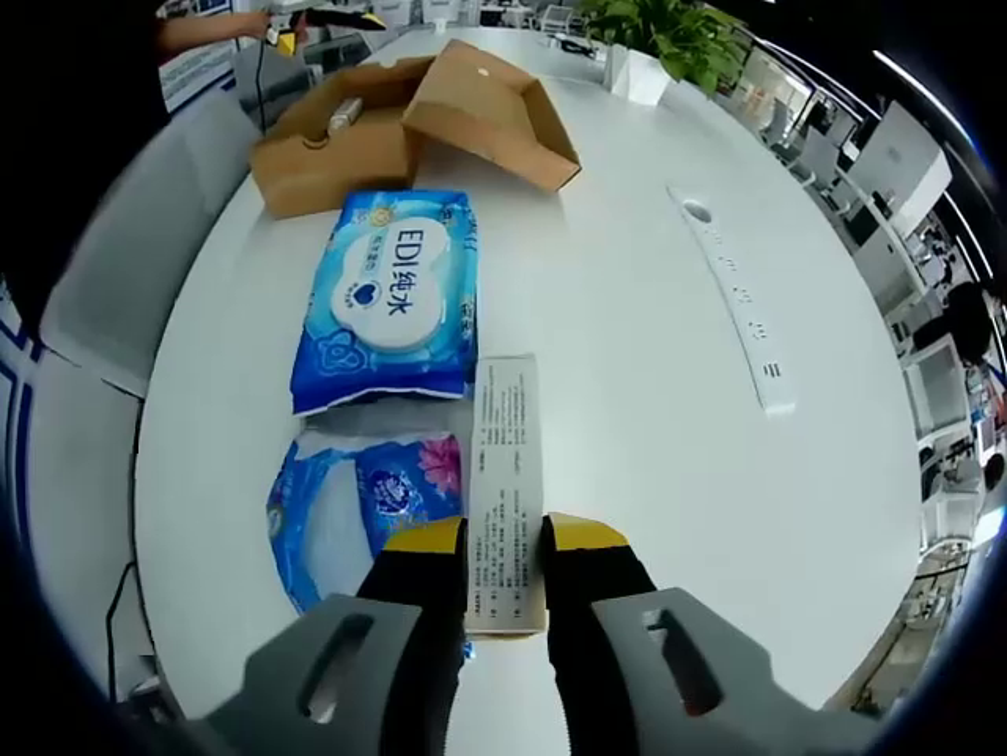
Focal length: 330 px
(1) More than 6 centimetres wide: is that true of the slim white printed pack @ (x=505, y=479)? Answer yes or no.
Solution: No
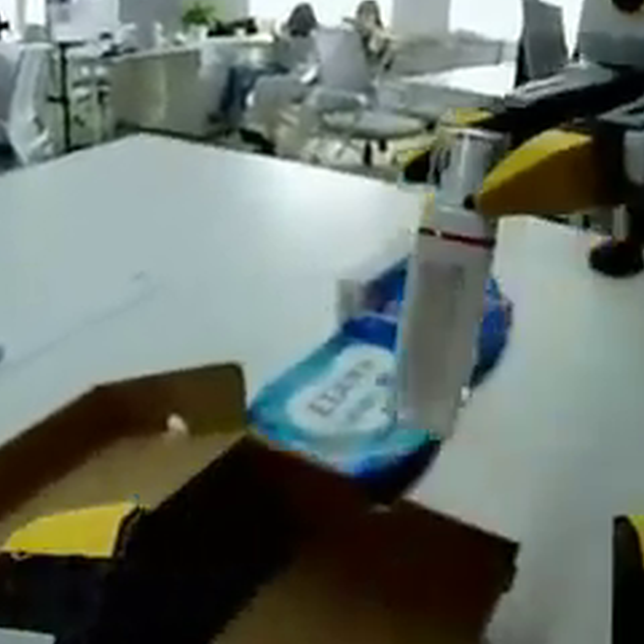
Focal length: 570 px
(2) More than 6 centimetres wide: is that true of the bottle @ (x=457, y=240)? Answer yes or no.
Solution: No
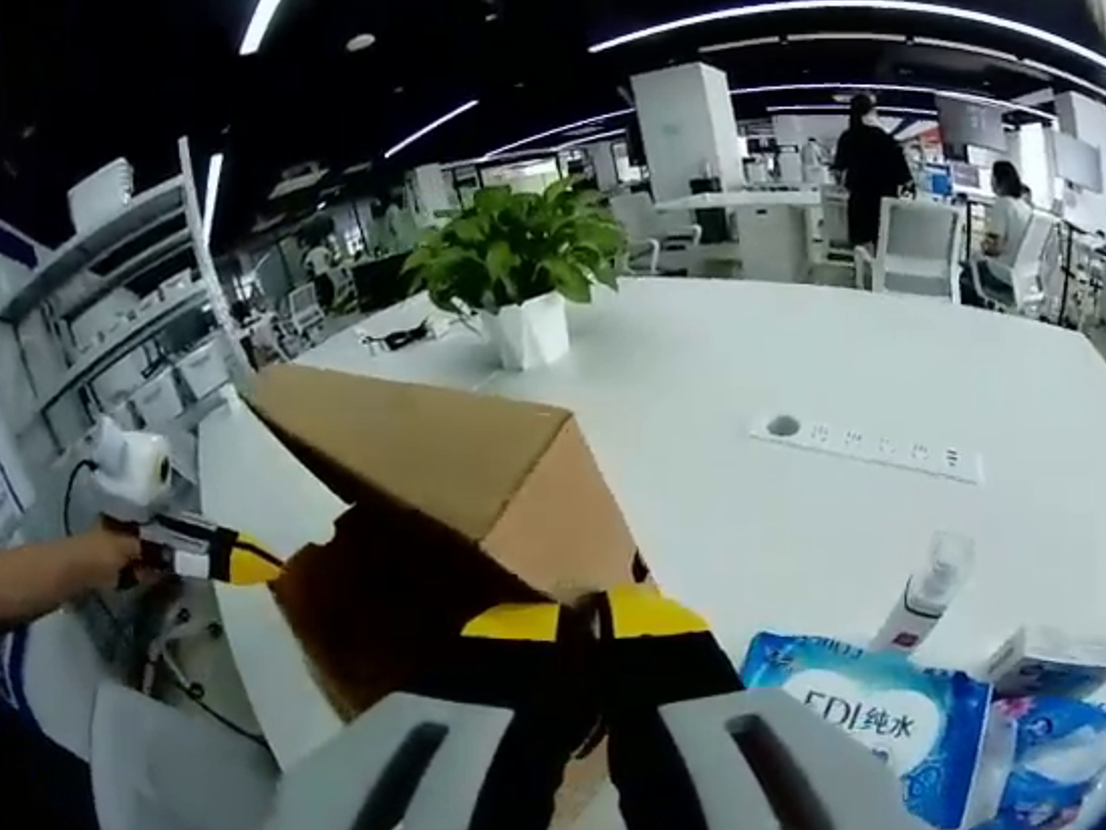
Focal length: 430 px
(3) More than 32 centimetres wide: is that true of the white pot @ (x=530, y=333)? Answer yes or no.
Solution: No
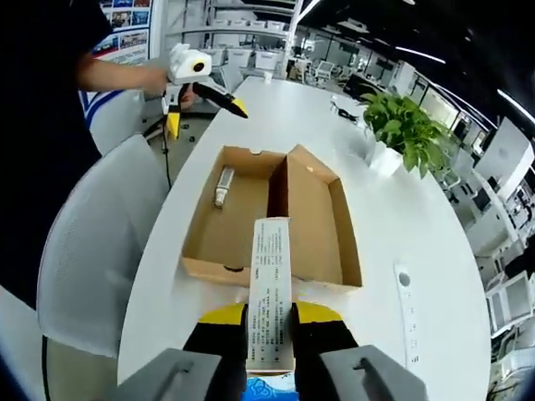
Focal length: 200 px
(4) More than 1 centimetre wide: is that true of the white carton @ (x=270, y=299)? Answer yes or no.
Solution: Yes
